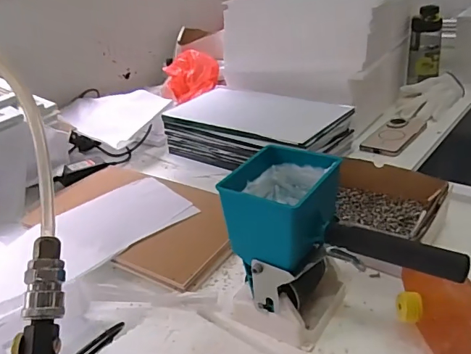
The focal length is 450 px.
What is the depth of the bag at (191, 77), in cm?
123.0
